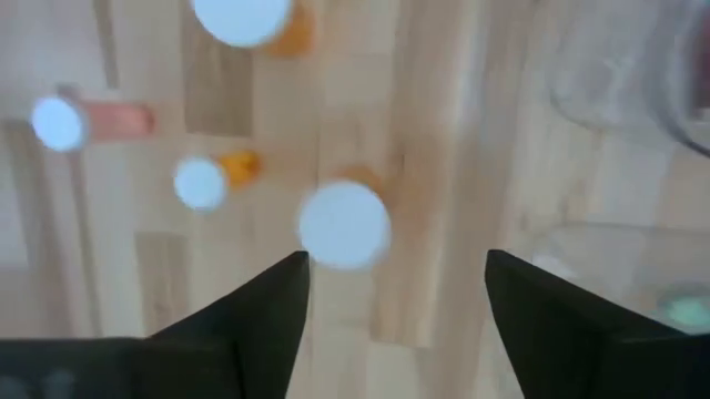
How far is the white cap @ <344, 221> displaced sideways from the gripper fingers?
0.017 m left
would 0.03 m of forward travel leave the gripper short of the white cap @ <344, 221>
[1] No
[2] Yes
2
